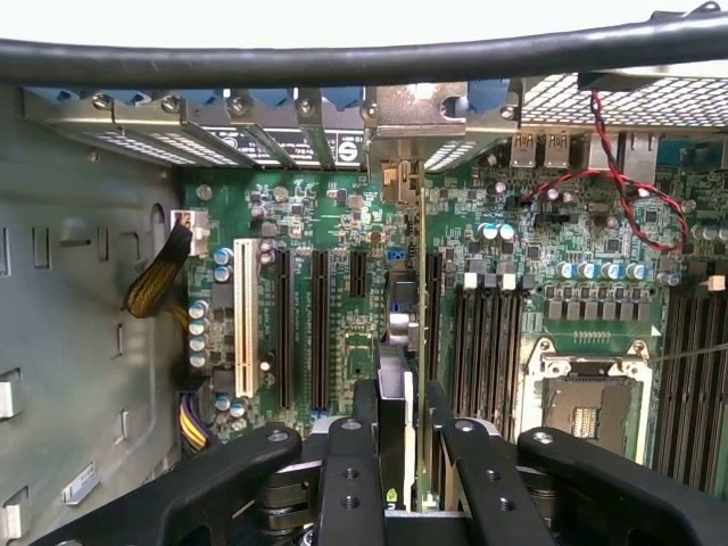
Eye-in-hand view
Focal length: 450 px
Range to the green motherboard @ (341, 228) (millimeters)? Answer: about 248 millimeters
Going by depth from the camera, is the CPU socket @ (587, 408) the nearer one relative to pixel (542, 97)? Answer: nope
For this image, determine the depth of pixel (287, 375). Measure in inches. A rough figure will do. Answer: about 10 inches
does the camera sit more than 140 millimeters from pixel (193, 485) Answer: nope
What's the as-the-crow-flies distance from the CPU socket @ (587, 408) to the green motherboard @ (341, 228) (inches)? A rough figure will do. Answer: about 7 inches
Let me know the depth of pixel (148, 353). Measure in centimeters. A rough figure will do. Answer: about 22 centimeters
